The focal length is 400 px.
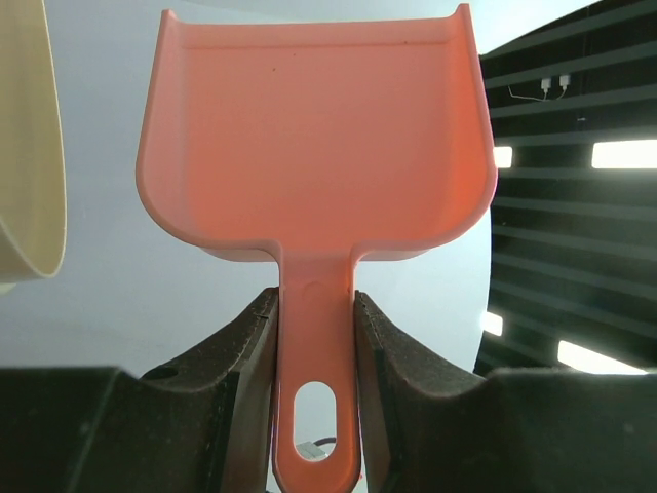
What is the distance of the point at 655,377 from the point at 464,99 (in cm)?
16.7

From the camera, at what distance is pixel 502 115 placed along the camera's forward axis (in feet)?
7.946

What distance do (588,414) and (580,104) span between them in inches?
97.68

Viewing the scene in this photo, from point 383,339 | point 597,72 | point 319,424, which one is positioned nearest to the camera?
point 383,339

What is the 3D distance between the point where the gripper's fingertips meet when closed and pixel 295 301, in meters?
0.016

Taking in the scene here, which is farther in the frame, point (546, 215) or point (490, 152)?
point (546, 215)

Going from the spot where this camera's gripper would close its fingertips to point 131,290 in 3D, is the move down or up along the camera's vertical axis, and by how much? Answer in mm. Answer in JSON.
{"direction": "down", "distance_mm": 40}

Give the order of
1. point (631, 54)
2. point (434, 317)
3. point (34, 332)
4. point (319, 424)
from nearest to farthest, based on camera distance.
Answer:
point (34, 332) → point (319, 424) → point (434, 317) → point (631, 54)

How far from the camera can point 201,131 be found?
7.21 inches

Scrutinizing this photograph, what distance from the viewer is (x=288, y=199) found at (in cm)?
17.6

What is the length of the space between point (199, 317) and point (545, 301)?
2367 mm

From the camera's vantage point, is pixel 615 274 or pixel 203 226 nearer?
pixel 203 226

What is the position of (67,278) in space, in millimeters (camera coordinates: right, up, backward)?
(-341, -39, -534)

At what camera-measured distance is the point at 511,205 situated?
248.5cm

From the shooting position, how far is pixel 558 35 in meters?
2.052

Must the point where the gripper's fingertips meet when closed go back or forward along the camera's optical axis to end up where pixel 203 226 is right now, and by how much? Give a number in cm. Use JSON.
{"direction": "forward", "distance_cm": 2.4}

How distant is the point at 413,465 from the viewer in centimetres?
6.1

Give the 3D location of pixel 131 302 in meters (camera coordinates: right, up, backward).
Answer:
(-0.274, -0.076, -0.579)

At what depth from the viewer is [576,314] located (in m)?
2.254

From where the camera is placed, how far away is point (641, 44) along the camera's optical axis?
1754 mm

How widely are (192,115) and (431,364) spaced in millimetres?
158

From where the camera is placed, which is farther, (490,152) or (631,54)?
(631,54)

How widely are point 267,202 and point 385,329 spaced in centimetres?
9.3

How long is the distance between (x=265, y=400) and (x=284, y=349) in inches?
1.02

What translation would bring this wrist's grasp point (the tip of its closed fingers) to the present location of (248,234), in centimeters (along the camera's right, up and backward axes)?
(-2.9, 2.5, -2.3)

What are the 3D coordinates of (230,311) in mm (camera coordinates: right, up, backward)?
(-146, -100, -648)

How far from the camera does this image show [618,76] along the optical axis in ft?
6.055
